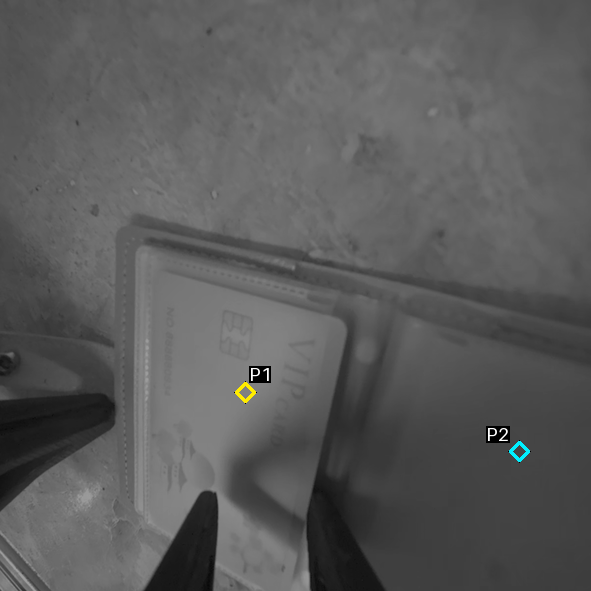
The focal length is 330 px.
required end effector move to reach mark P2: Right: 6 cm, up: 3 cm, back: 1 cm.
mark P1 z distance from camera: 10 cm.
